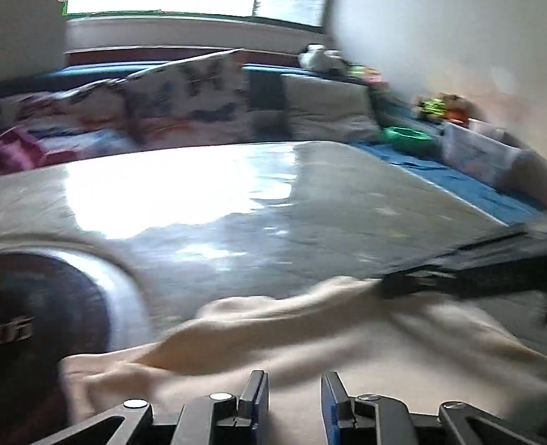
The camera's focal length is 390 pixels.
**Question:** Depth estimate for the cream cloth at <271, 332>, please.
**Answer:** Its depth is about 209 millimeters.

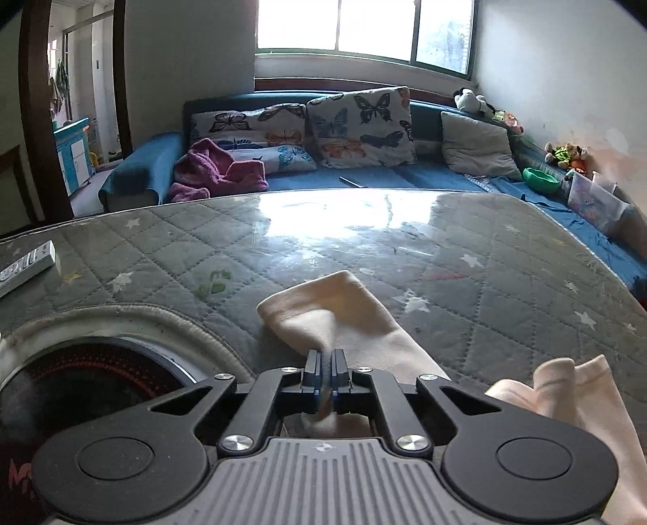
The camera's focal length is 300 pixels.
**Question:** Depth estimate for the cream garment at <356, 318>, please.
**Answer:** Its depth is about 200 millimeters.

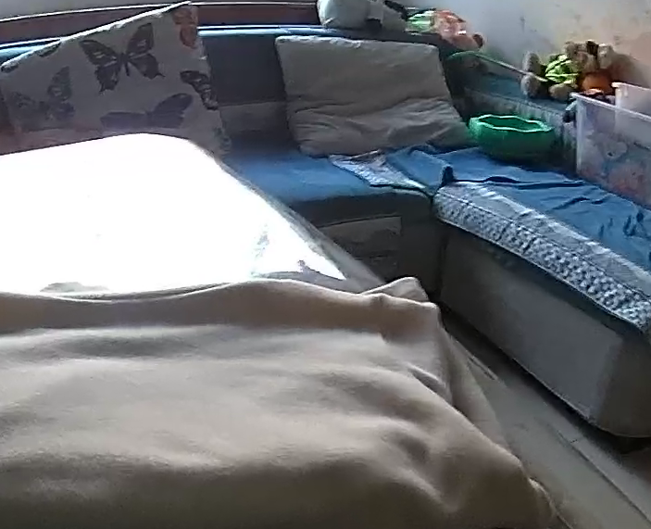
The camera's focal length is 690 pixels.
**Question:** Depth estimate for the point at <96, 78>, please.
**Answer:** Its depth is about 1861 millimeters.

